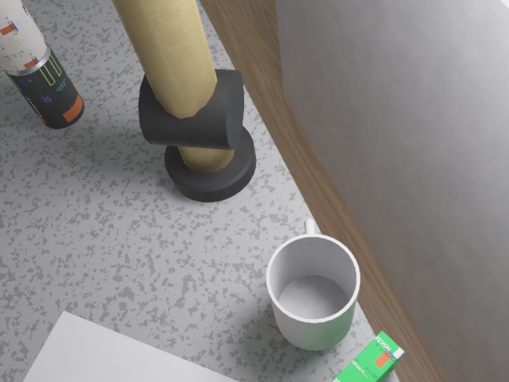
Question: Tell me how far into the scene the can at pixel 49,91 sits, measured from the camera. No need to be exact.
Answer: 27in.

Question: Tell me how far into the scene the mug at pixel 313,290 sits, measured from the camera. No need to be exact.
Answer: 23in.

Question: Tell me how far into the scene the spot at 214,72 sits, measured from the camera. No need to be exact.
Answer: 21in.

Question: Tell me how far into the scene the spot at 189,195 sits, measured from the camera. No need to be exact.
Answer: 26in.

Question: Tell me how far into the scene the spot at 423,117 sits, measured from the camera. No need to be exact.
Answer: 33in.

Question: Tell me how far into the scene the spot at 180,225 sits, measured from the camera. No need to be exact.
Answer: 26in.

Question: between the spot at 38,381 and the spot at 293,153 which is further from camera
Answer: The spot at 293,153.

Question: What distance separates the can at pixel 49,91 from the spot at 180,225? No need to be exact.
Answer: 10in.

